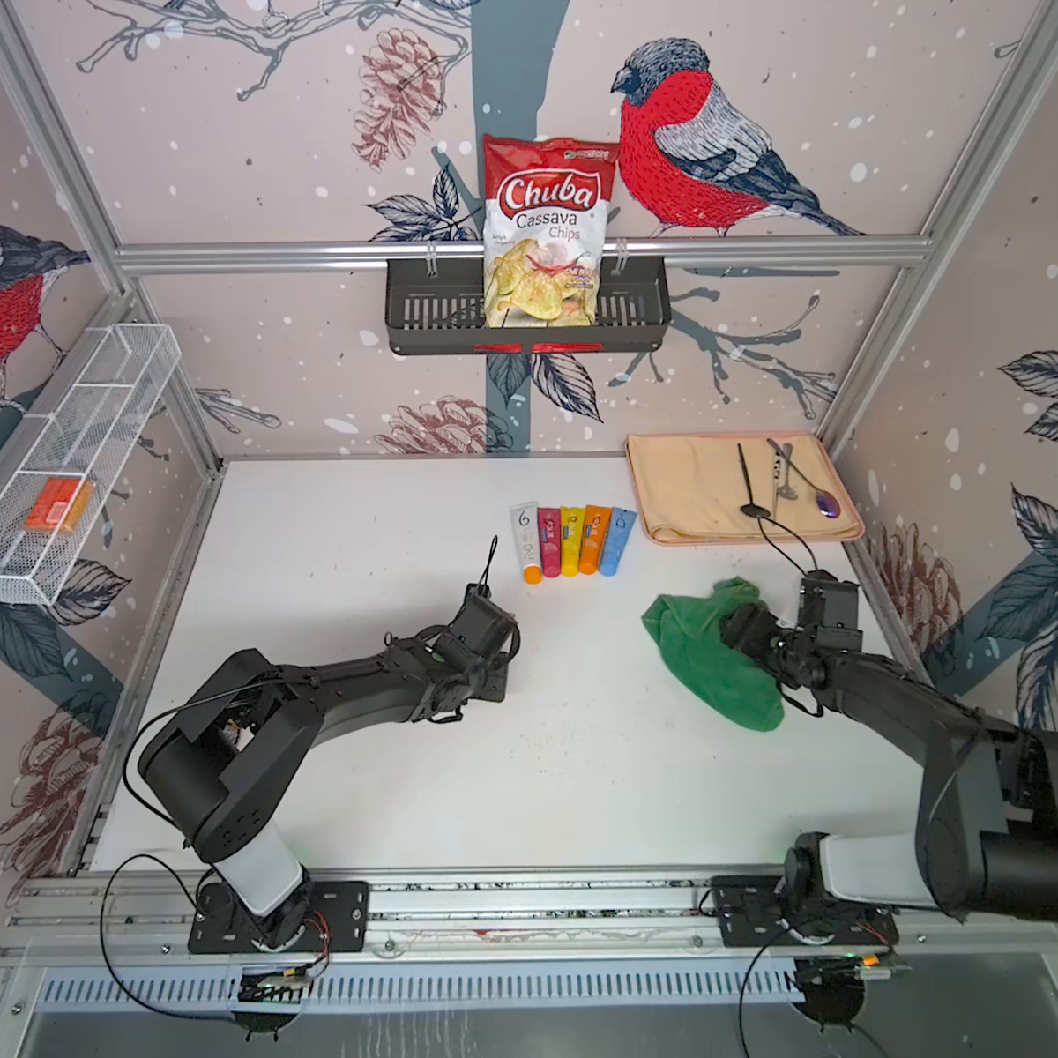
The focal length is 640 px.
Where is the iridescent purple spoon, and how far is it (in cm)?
(828, 506), 114.7 cm
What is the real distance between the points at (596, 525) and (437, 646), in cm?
46.8
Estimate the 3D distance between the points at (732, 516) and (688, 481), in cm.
10.4
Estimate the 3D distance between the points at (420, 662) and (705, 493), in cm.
71.5
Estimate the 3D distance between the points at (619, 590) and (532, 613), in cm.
15.2
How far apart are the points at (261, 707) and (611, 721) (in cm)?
54.3
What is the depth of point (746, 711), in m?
0.896
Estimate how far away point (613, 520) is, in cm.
111.7
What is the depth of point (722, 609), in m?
0.972
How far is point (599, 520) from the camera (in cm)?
111.6
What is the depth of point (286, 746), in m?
0.457
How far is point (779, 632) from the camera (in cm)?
83.1
